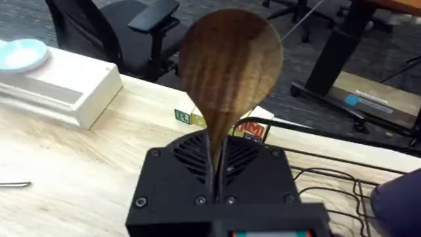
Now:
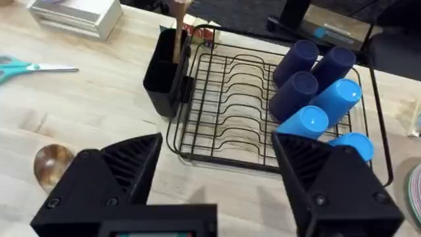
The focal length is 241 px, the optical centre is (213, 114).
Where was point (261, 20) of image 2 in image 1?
[283, 84]
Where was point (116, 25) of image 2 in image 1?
[109, 105]
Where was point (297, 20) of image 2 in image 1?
[326, 87]
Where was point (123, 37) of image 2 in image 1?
[118, 125]
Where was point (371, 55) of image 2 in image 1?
out of view
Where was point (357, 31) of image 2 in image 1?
[394, 99]
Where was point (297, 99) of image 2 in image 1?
out of view
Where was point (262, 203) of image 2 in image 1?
out of view
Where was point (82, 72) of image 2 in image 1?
[36, 188]
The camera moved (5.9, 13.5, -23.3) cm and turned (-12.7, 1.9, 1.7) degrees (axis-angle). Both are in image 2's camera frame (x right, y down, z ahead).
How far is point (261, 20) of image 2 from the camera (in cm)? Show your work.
Match in image 1: (283, 84)
Lens distortion: small
Corrected for the turn = (283, 84) rotated by (12.7, -1.9, -1.7) degrees = (276, 26)
Disparity in x = 276 - 261 = 15 px
Pixels from centre = 276 - 213 = 63 px
Depth = (focal length * move right - pixels from centre * move ahead) / disparity = (241 * 5.9 - 63 * (-23.3)) / 15 = (1421.9 - (-1467.9)) / 15 = 2889.8 / 15 = 192.7 cm
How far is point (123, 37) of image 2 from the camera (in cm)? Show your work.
Match in image 1: (118, 125)
Lens distortion: small
Corrected for the turn = (118, 125) rotated by (12.7, -1.9, -1.7) degrees = (107, 74)
Disparity in y = 74 - 37 = 37 px
Pixels from centre = 74 - 114 = -40 px
Depth = (focal length * move down - pixels from centre * move ahead) / disparity = (241 * 13.5 - (-40) * (-23.3)) / 37 = (3253.5 - 932) / 37 = 2321.5 / 37 = 62.7 cm
